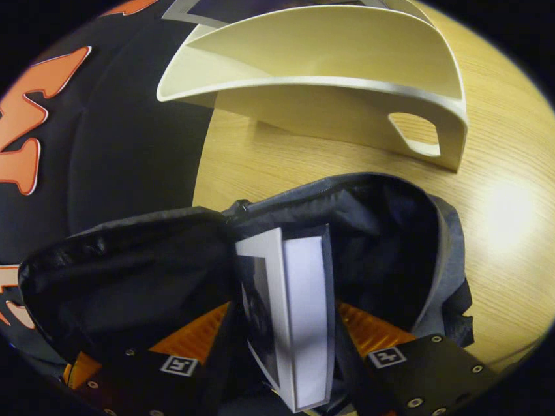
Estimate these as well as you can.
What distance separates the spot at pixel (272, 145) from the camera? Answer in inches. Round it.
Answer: 12 in from the camera.
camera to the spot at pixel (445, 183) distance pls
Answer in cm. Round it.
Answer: Depth: 14 cm.
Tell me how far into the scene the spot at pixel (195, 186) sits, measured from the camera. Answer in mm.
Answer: The depth is 536 mm.
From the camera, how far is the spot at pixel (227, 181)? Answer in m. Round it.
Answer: Estimated at 0.42 m.
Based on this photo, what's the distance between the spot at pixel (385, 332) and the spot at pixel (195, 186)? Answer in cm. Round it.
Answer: Best guess: 56 cm.
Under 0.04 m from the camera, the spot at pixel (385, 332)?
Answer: no
